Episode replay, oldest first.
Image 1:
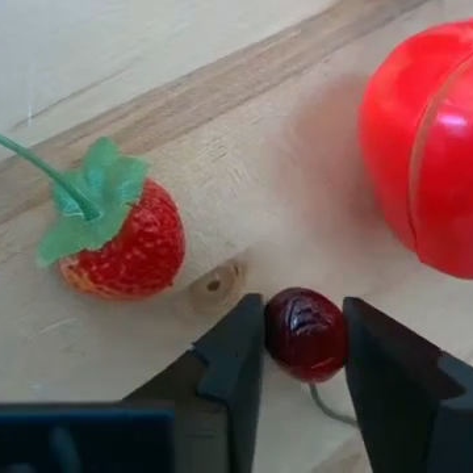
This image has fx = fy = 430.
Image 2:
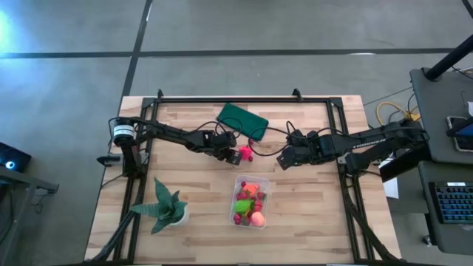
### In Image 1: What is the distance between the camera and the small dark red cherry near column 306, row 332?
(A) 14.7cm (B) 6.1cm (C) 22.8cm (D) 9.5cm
D

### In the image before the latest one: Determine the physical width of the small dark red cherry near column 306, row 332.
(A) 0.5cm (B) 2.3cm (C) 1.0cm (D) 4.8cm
B

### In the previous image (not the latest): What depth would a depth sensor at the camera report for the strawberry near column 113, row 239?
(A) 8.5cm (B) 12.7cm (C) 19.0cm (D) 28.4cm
A

